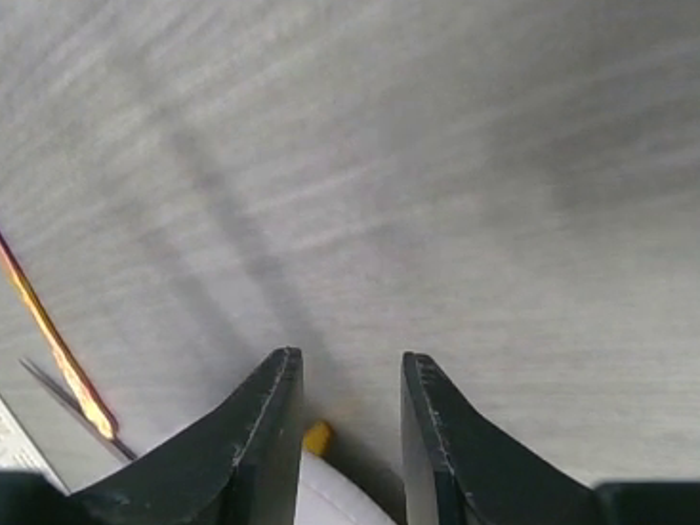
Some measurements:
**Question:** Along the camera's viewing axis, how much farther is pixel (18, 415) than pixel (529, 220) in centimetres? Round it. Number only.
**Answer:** 41

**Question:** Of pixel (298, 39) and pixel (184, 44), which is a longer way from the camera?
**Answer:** pixel (184, 44)

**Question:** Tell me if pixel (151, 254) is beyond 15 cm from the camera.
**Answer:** Yes.

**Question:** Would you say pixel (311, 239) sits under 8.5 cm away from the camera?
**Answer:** No.

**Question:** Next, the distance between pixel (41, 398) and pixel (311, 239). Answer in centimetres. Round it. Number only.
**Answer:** 36

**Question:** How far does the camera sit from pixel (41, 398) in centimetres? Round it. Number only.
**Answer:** 49

